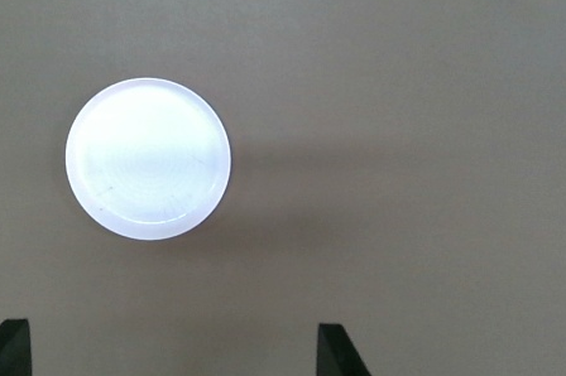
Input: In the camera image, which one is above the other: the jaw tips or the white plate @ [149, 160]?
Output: the white plate @ [149, 160]
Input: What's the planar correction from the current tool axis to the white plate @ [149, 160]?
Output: 5.5 centimetres left, then 0.9 centimetres up
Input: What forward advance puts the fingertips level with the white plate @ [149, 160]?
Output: 40.5 centimetres
